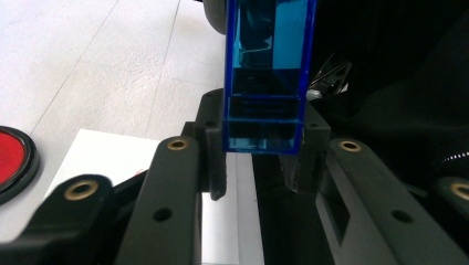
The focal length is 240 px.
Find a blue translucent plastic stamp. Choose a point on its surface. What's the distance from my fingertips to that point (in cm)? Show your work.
Where the fingertips would meet: pixel (245, 122), depth ~ 10.8 cm
Blue translucent plastic stamp: pixel (269, 32), depth ~ 8.5 cm
Ahead = object depth - fingertip depth = 8.5 - 10.8 = -2.3 cm
Right of the fingertips ~ 0.8 cm
Down from the fingertips ~ -3.1 cm
Distance = sqrt(ahead**2 + right**2 + down**2) = sqrt((-2.3)**2 + 0.8**2 + (-3.1)**2) = 3.9 cm
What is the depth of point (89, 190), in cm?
6.2
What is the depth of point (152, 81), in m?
0.286
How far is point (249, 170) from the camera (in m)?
0.242
